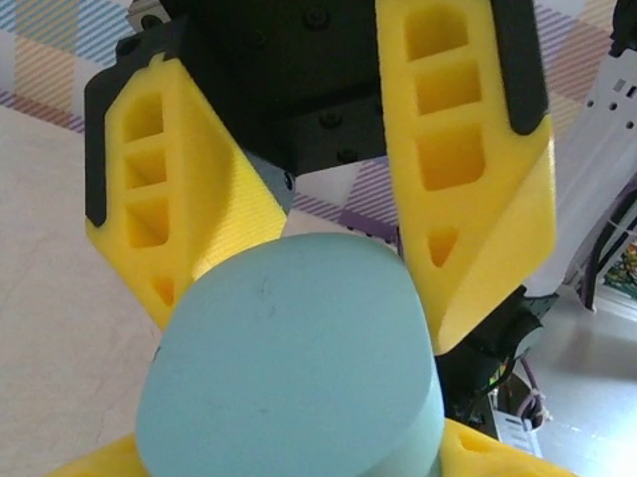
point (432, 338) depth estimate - 3 inches
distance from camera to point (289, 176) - 6 inches
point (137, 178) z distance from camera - 4 inches
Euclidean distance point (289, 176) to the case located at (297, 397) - 4 inches
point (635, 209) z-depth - 29 inches
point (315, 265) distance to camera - 3 inches
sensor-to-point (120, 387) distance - 16 inches
